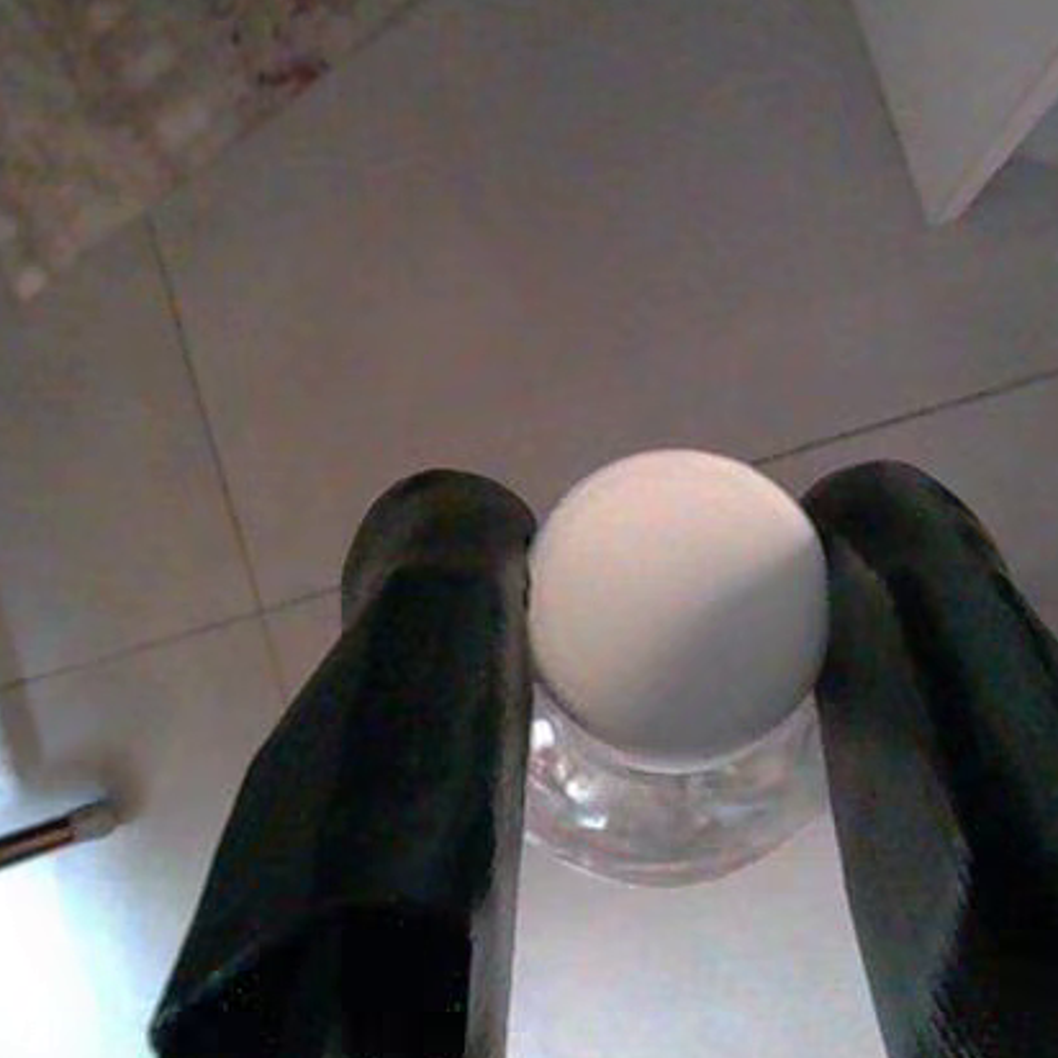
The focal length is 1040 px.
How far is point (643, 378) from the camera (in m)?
0.669
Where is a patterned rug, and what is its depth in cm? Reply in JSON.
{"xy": [88, 26], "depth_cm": 72.6}
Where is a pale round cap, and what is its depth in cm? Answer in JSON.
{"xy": [676, 566], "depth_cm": 8.4}
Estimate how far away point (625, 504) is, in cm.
8.8
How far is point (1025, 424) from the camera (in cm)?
62.4
